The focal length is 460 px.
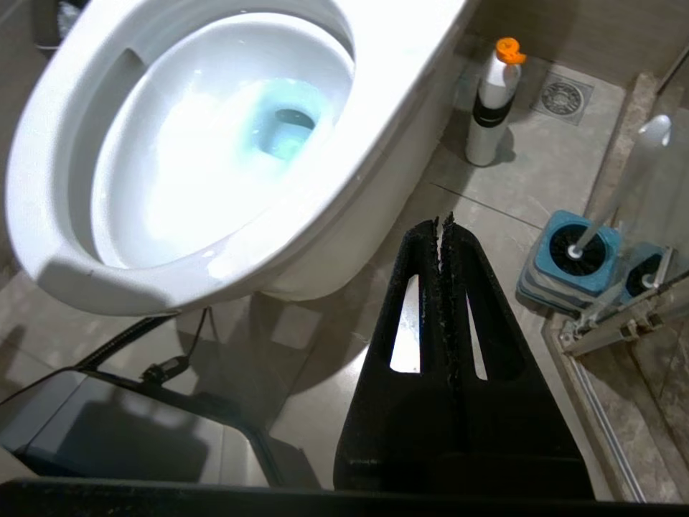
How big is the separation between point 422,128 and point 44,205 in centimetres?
53.0

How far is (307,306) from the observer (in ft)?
2.700

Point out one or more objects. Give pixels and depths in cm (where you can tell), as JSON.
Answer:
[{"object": "glass door rail", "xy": [648, 316]}, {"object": "bowl", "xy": [46, 164], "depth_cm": 48.9}, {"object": "brush", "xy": [625, 185]}, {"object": "orange cap", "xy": [507, 50], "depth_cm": 62.2}, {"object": "floor drain", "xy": [561, 97], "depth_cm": 90.0}]

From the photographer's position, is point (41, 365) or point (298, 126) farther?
point (41, 365)

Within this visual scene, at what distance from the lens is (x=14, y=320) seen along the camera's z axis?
89.6cm

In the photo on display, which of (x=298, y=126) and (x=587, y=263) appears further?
(x=298, y=126)

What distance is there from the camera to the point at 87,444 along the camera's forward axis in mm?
518

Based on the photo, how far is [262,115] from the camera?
683 mm

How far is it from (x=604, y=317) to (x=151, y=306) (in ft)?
1.713

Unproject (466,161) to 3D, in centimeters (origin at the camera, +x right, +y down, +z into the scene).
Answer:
(23.3, -18.4, 87.0)

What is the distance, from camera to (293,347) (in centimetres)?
80.3

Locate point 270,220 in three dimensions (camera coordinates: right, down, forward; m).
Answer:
(-0.068, -0.035, 0.435)

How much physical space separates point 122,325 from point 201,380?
0.627 feet

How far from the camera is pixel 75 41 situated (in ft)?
1.763

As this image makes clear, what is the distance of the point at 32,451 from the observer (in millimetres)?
518

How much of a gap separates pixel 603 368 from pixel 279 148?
59.2cm

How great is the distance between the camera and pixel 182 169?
0.624 m

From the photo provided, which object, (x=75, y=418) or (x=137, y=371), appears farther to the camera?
(x=137, y=371)
